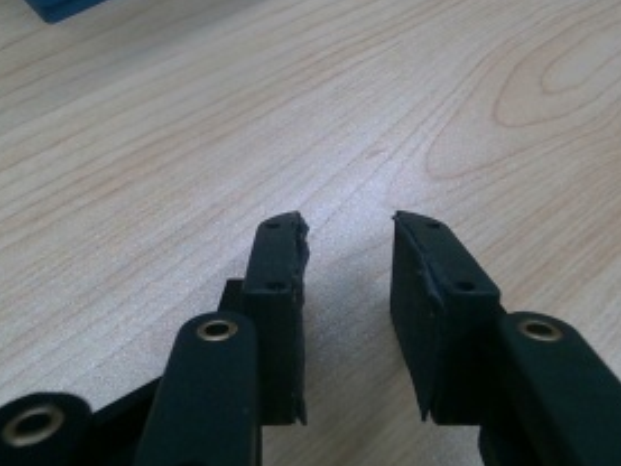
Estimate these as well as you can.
Which one is less deep in the scene, the spot at (476, 290) or the spot at (144, 184)?
[A] the spot at (476, 290)
[B] the spot at (144, 184)
=> A
Straight-line distance, the spot at (462, 402) to the spot at (548, 234)?
[A] 64mm
[B] 35mm
=> A
Now find how far the spot at (476, 290) is from the spot at (155, 202).
[A] 52mm
[B] 87mm
=> B
